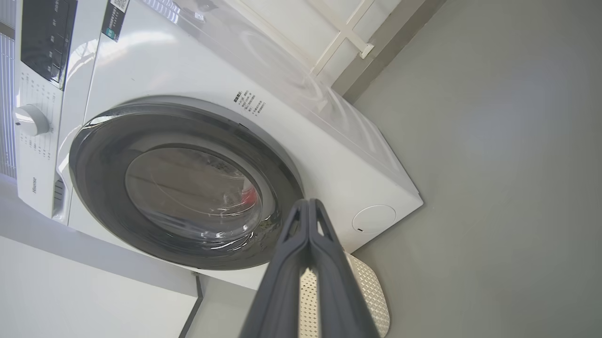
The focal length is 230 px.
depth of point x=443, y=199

49.7 centimetres or so.

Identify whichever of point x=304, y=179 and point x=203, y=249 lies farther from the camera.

Point x=203, y=249 is further away.

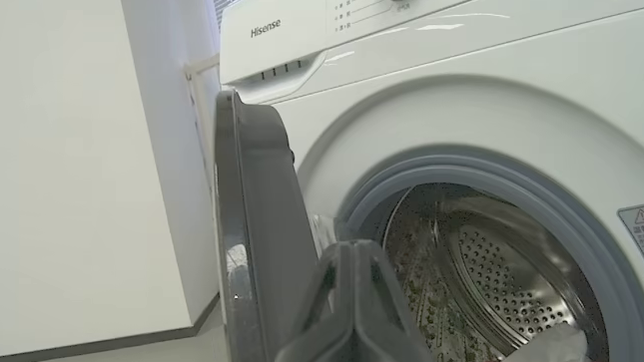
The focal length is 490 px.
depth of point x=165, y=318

158.6 centimetres or so.

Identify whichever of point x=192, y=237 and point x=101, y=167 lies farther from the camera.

Point x=192, y=237 is further away.

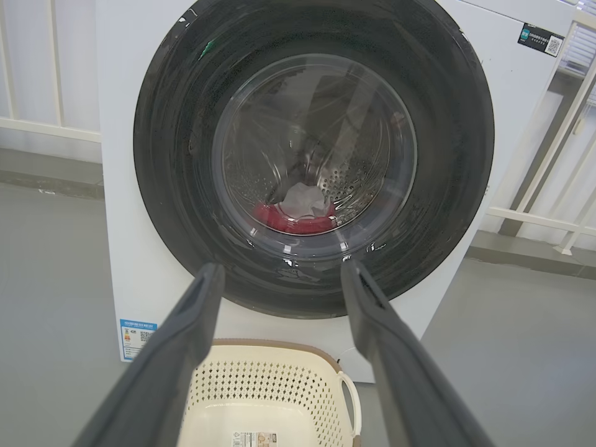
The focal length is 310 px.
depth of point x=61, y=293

69.2 centimetres or so.

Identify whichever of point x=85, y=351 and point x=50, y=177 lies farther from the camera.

Point x=50, y=177 is further away.

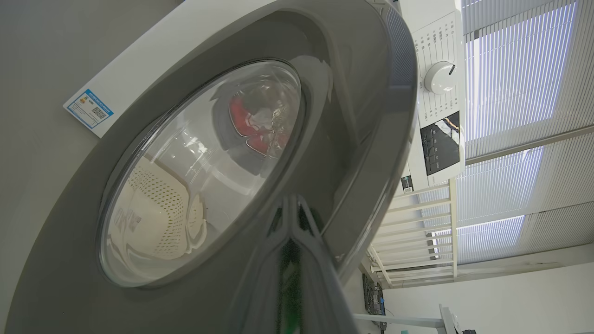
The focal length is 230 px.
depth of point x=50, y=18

50.8 centimetres or so.

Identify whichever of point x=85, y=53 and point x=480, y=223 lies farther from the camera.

Point x=480, y=223 is further away.

